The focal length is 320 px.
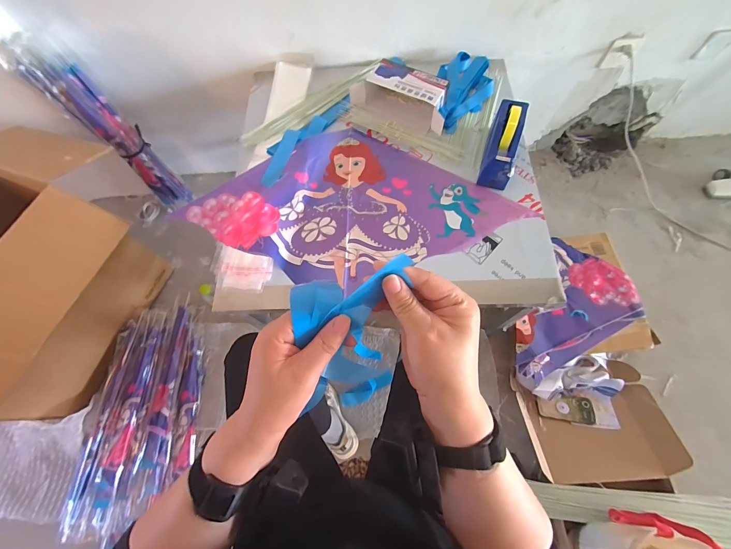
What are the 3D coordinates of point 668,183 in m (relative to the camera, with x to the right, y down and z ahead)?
(1.139, -0.344, 1.186)

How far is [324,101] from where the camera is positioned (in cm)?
91.3

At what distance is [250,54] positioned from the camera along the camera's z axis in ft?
3.53

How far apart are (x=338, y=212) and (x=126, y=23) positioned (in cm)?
88.9

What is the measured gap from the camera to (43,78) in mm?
854

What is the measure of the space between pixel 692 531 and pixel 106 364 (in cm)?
165.7

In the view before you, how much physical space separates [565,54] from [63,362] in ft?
5.61

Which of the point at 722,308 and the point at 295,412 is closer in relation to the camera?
the point at 295,412

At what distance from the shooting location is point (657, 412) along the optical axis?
89.4 cm

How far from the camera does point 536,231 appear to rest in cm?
74.2

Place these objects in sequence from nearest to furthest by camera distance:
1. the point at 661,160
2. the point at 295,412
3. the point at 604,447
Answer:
the point at 295,412 < the point at 604,447 < the point at 661,160

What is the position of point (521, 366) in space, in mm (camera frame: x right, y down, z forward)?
(457, 269, 922)

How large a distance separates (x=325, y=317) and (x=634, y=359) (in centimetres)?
126.7

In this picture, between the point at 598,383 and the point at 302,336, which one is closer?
the point at 302,336

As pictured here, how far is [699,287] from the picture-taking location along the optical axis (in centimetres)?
110.6

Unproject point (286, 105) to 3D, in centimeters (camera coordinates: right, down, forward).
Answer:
(-23.9, -51.2, 95.5)

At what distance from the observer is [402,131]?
2.845 feet

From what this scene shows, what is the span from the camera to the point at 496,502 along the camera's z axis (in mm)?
264

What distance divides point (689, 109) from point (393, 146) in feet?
3.91

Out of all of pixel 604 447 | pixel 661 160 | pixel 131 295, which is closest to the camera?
pixel 604 447

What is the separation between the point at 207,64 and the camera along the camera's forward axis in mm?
1072

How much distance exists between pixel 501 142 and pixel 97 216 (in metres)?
1.02
